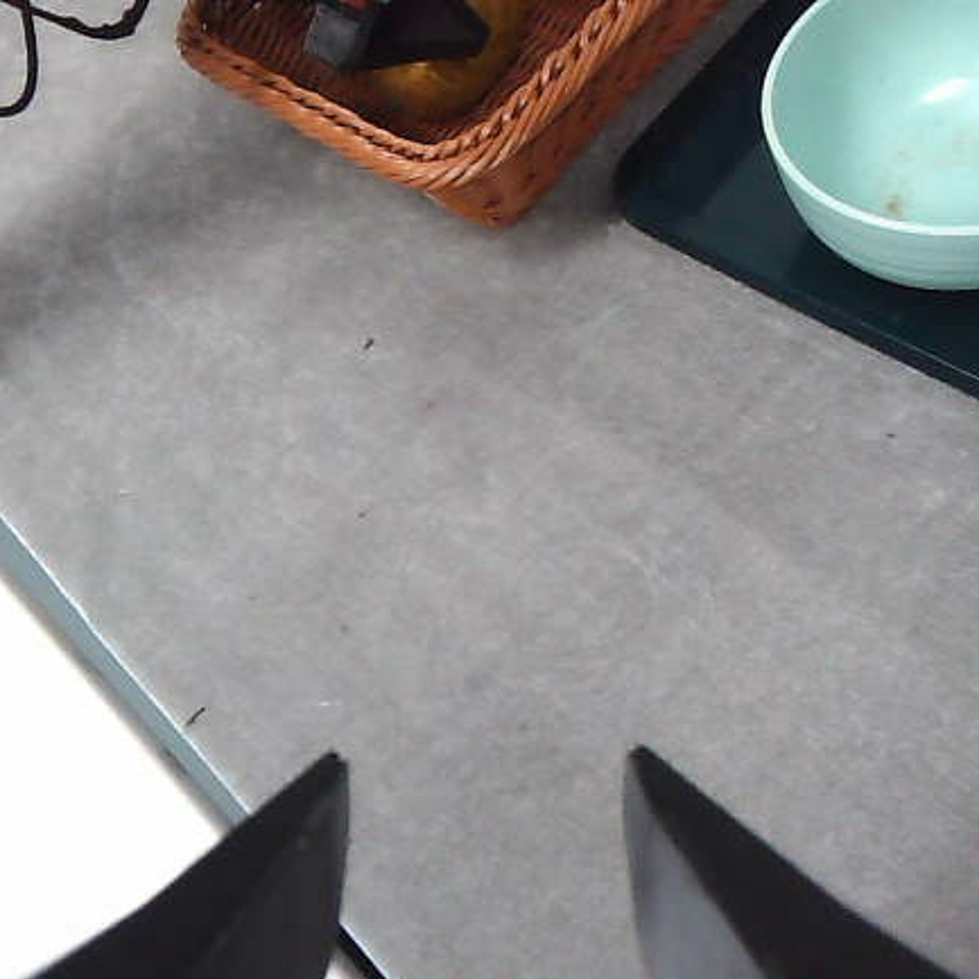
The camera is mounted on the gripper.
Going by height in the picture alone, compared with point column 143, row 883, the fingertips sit higher.
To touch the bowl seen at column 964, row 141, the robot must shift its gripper 16.6 centimetres to the right, 7.2 centimetres up and 27.3 centimetres forward.
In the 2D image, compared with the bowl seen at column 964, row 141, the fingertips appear lower.
